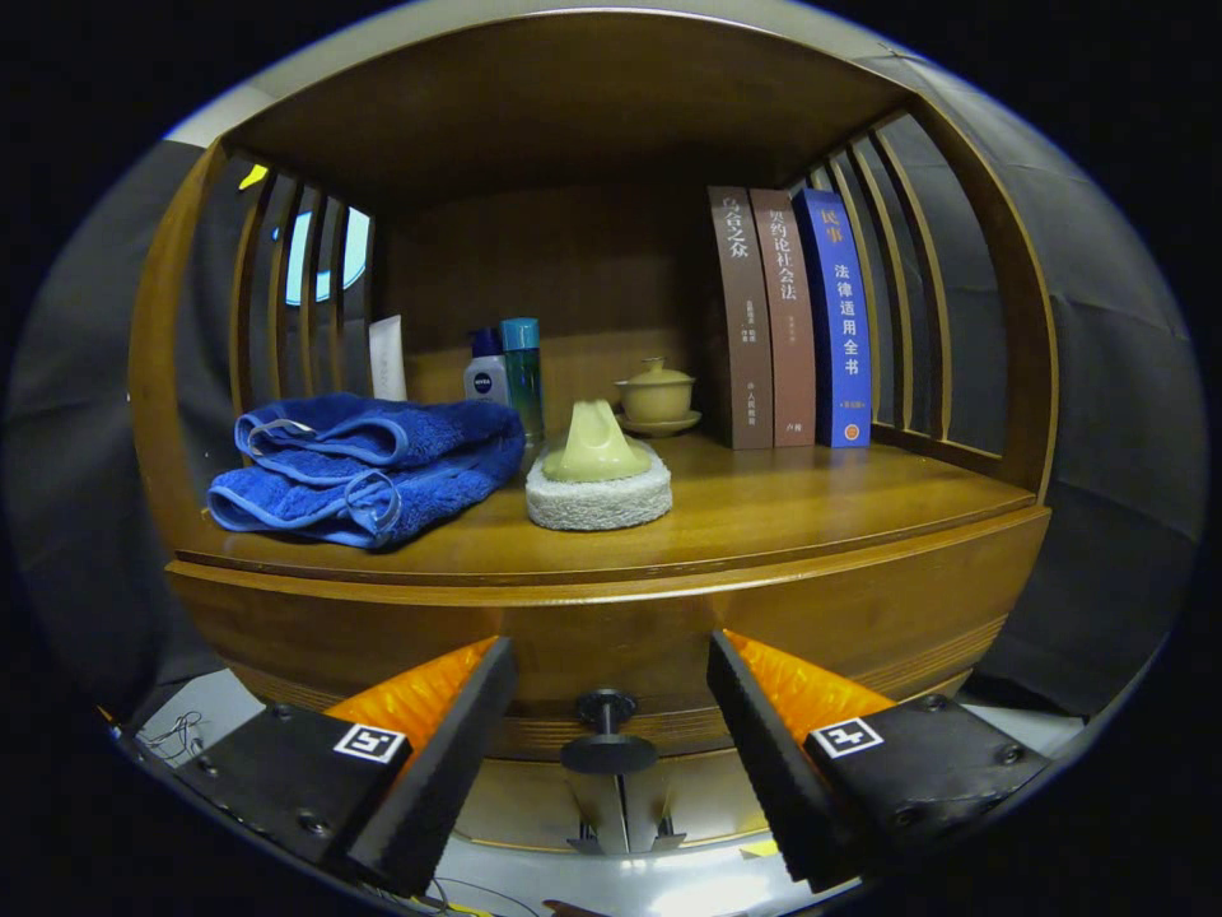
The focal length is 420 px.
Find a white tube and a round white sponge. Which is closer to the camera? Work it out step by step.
White tube: pixel (388, 380), depth ≈ 38.5 cm
Round white sponge: pixel (603, 504), depth ≈ 18.2 cm
Comparison: 18.2 < 38.5
Closer: round white sponge
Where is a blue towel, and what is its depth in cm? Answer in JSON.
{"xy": [451, 443], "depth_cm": 22.9}
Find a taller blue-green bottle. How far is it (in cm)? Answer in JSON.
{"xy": [518, 329], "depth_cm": 36.8}
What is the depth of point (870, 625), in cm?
13.7
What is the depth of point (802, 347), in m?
0.301
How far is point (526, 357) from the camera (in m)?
0.384
